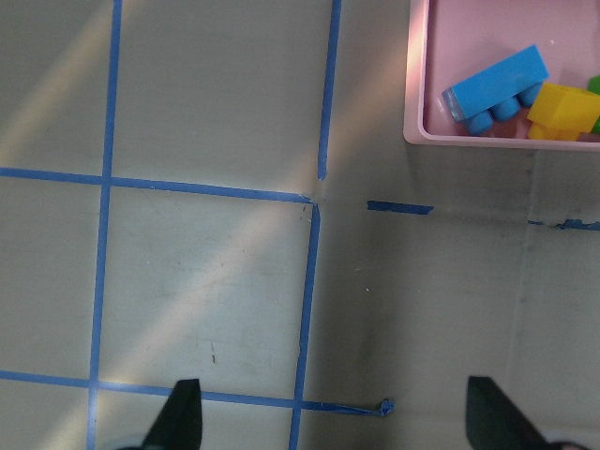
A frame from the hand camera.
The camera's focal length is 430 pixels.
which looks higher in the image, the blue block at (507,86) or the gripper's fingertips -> the blue block at (507,86)
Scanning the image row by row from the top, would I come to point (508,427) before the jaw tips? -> no
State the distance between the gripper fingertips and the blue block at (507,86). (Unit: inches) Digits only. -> 15.9
